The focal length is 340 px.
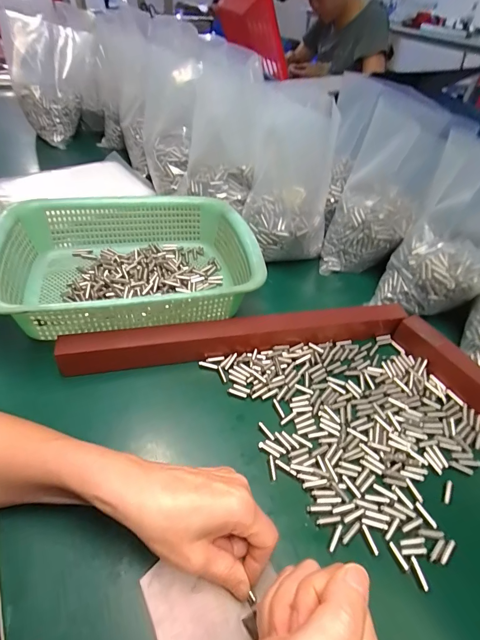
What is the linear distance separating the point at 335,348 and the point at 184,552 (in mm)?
274

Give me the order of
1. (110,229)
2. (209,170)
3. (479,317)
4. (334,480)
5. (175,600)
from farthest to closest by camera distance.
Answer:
(209,170) > (110,229) > (479,317) > (334,480) > (175,600)

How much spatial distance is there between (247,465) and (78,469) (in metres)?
0.145

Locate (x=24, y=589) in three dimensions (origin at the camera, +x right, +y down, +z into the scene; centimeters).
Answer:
(-14.7, 18.3, 23.0)

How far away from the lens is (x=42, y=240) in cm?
45.2

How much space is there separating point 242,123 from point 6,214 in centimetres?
33.8

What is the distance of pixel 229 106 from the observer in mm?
486

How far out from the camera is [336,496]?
0.290 meters

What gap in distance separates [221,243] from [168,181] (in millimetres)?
206

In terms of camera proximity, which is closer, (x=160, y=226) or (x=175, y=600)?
(x=175, y=600)

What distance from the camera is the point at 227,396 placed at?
35.6cm

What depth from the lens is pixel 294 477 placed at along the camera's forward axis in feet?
0.986

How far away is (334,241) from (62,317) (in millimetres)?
387

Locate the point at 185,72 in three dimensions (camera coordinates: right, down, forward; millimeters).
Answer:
(-90, -411, 560)

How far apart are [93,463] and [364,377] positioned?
0.290 m

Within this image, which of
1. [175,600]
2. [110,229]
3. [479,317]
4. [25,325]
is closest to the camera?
[175,600]

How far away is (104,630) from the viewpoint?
221 mm

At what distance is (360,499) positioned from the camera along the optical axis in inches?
11.47

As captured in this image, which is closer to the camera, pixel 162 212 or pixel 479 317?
pixel 479 317

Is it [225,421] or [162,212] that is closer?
[225,421]

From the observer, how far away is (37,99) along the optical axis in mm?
710

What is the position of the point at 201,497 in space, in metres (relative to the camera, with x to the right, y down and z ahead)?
(-0.025, 0.117, 0.222)

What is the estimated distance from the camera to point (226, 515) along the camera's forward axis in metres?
0.218
